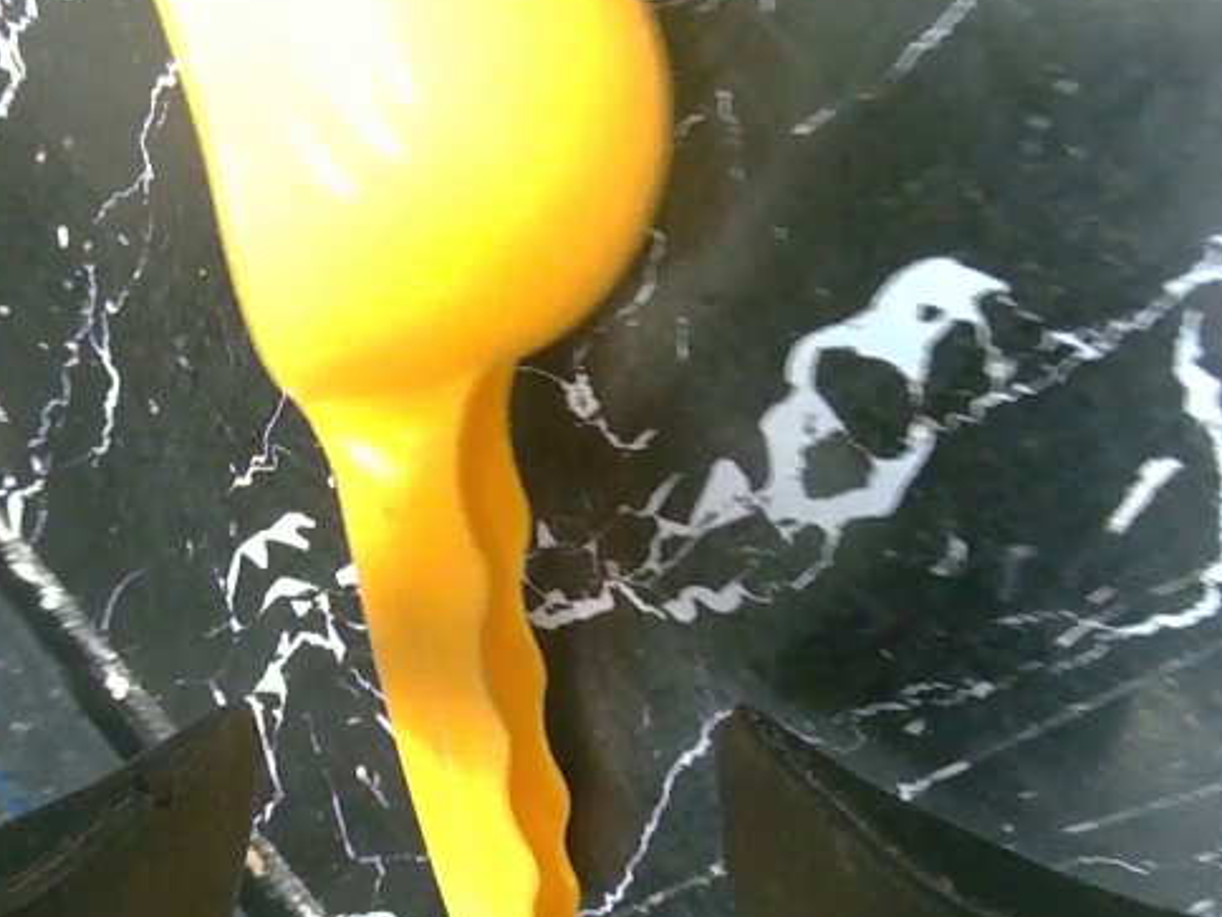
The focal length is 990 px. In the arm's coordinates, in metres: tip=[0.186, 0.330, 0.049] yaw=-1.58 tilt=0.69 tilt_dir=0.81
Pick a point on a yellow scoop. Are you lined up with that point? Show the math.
Yellow scoop: pixel (433, 152)
Going straight down, the gripper lands at: (526, 693)
Gap right in the picture ≈ 0.005 m, after correcting for the viewing angle (in raw pixels, the point is left of the landing spot)
Gap up in the picture ≈ 0.079 m
Picture right, in the arm's axes = (cos(yaw), sin(yaw)) = (cos(-1.58), sin(-1.58)) = (-0.009, -1.000)
Picture up, in the arm's axes = (-sin(yaw), cos(yaw)) = (1.000, -0.009)
Move = gap right * picture right + gap up * picture up = 0.005 * (-0.009, -1.000) + 0.079 * (1.000, -0.009) = (0.079, -0.006) m
Target = tip + move = (0.186, 0.330) + (0.079, -0.006) = (0.265, 0.324) m
Length of the move = sqrt(0.079^2 + (-0.006)^2) = 0.079 m
Lined up (within 0.02 m)? 0.079 >= 0.02, so no
